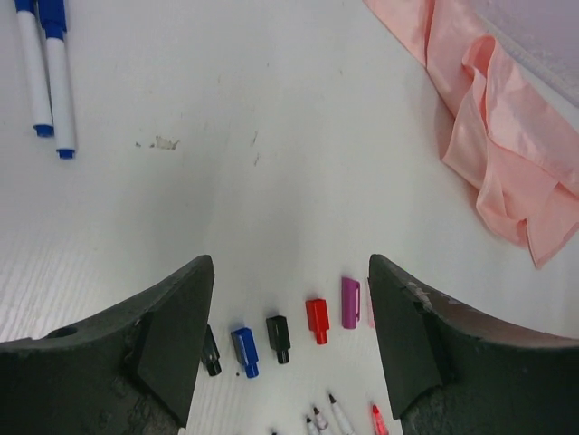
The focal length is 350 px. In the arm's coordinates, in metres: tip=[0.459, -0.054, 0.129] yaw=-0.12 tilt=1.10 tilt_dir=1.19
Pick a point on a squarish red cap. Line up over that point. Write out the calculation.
Squarish red cap: at (318, 322)
Where the gripper would land: (218, 267)
Error right in the image ≈ 0.076 m
Error up in the image ≈ -0.041 m
Image right, in the arm's axes = (cos(yaw), sin(yaw)) = (cos(-0.12), sin(-0.12)) = (0.993, -0.120)
Image up, in the arm's axes = (-sin(yaw), cos(yaw)) = (0.120, 0.993)
Move = error right × image right + error up × image up = 0.076 × (0.993, -0.120) + (-0.041) × (0.120, 0.993) = (0.071, -0.050) m
New position = tip + move = (0.459, -0.054) + (0.071, -0.050) = (0.530, -0.104) m
Distance to move = √(0.071² + (-0.050)²) = 0.087 m
Already lined up (within 0.02 m)? 0.087 ≥ 0.02, so no
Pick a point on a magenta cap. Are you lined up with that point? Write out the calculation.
Magenta cap: at (350, 285)
Where the gripper would land: (218, 267)
Error right in the image ≈ 0.106 m
Error up in the image ≈ -0.014 m
Image right, in the arm's axes = (cos(yaw), sin(yaw)) = (cos(-0.12), sin(-0.12)) = (0.993, -0.120)
Image up, in the arm's axes = (-sin(yaw), cos(yaw)) = (0.120, 0.993)
Move = error right × image right + error up × image up = 0.106 × (0.993, -0.120) + (-0.014) × (0.120, 0.993) = (0.104, -0.027) m
New position = tip + move = (0.459, -0.054) + (0.104, -0.027) = (0.563, -0.081) m
Distance to move = √(0.104² + (-0.027)²) = 0.107 m
Lined up (within 0.02 m)? 0.107 ≥ 0.02, so no
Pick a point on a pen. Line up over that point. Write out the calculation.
Pen: at (34, 83)
Where the gripper would land: (218, 267)
Error right in the image ≈ -0.116 m
Error up in the image ≈ 0.106 m
Image right, in the arm's axes = (cos(yaw), sin(yaw)) = (cos(-0.12), sin(-0.12)) = (0.993, -0.120)
Image up, in the arm's axes = (-sin(yaw), cos(yaw)) = (0.120, 0.993)
Move = error right × image right + error up × image up = -0.116 × (0.993, -0.120) + 0.106 × (0.120, 0.993) = (-0.102, 0.119) m
New position = tip + move = (0.459, -0.054) + (-0.102, 0.119) = (0.357, 0.065) m
Distance to move = √((-0.102)² + 0.119²) = 0.157 m
Already lined up (within 0.02 m)? 0.157 ≥ 0.02, so no
